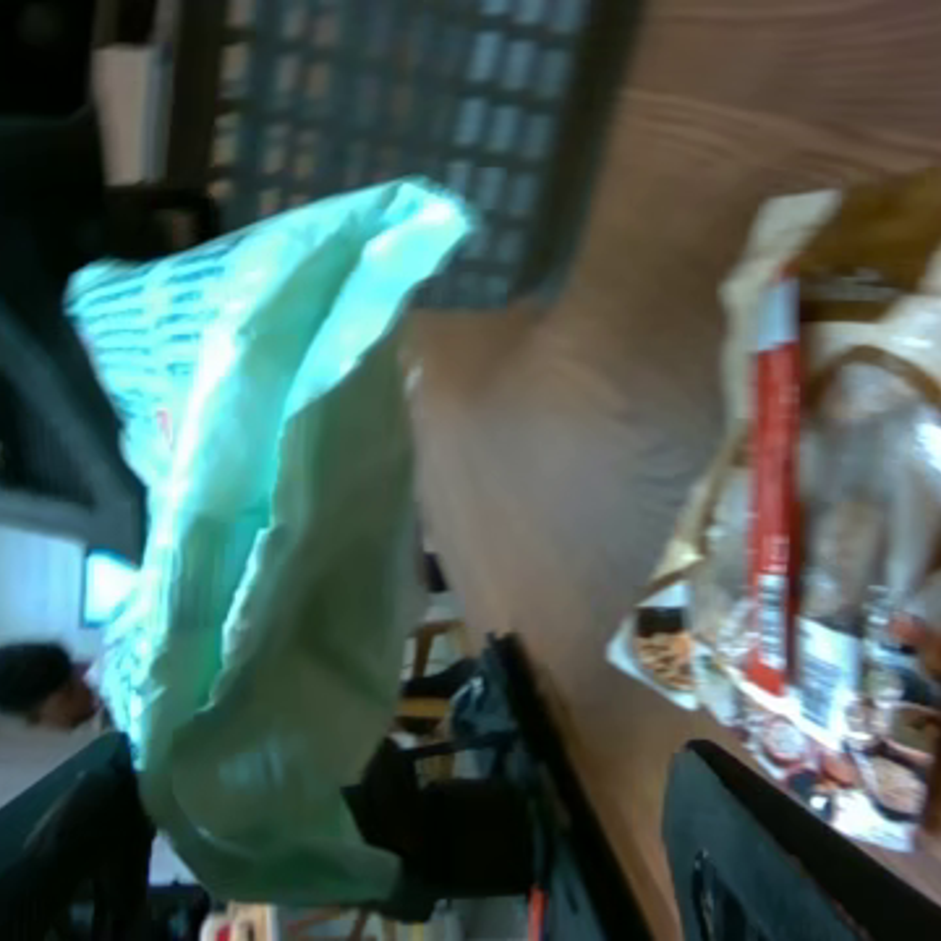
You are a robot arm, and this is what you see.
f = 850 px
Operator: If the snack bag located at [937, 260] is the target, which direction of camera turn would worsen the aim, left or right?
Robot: left
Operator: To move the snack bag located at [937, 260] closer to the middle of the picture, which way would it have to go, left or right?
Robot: left
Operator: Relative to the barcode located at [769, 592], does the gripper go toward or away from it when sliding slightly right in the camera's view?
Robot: toward
